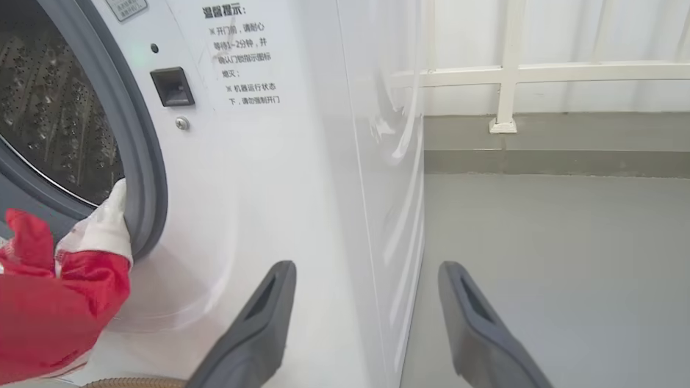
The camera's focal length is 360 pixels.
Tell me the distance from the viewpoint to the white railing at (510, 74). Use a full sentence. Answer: The estimated depth of the white railing at (510, 74) from the camera is 33.2 inches.
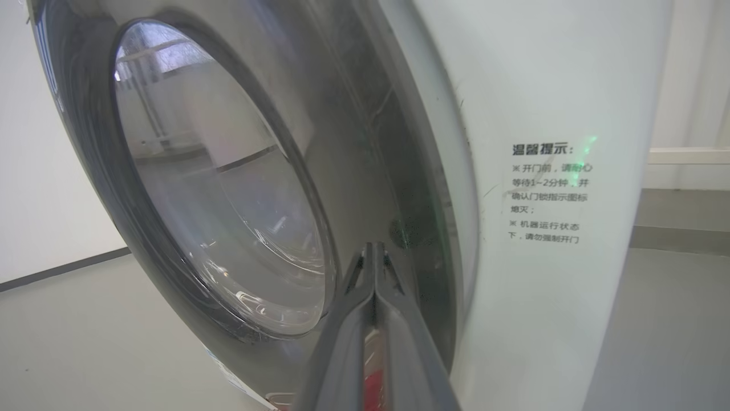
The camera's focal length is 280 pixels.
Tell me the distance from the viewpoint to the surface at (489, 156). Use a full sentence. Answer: The estimated depth of the surface at (489, 156) from the camera is 4.6 inches.
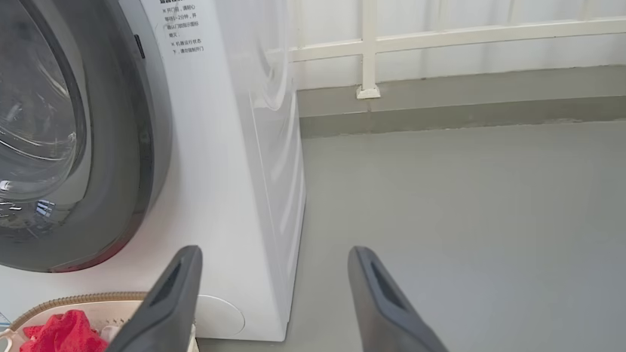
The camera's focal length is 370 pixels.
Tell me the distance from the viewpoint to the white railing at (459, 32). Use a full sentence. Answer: The estimated depth of the white railing at (459, 32) from the camera is 41.6 inches.
